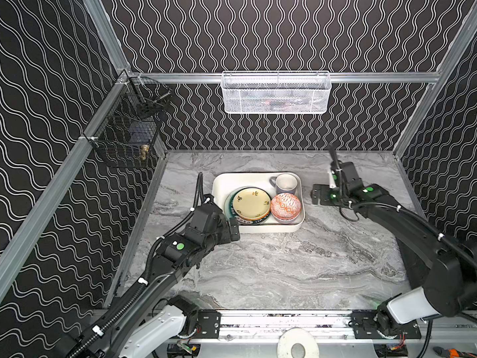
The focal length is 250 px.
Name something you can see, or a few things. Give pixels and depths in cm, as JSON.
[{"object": "black wire basket", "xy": [125, 136], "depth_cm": 95.6}, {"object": "white tape roll", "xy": [288, 337], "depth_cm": 73.4}, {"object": "orange handled pliers", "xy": [453, 355], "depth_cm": 70.1}]
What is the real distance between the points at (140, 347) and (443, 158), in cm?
110.1
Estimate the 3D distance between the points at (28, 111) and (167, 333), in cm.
60.3
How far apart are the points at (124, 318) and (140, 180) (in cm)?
75.6
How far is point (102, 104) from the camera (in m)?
0.813
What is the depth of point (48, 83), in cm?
60.7
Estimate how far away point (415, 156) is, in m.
1.125
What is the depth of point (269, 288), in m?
0.834
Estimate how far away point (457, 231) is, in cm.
86.6
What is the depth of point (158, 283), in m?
0.477
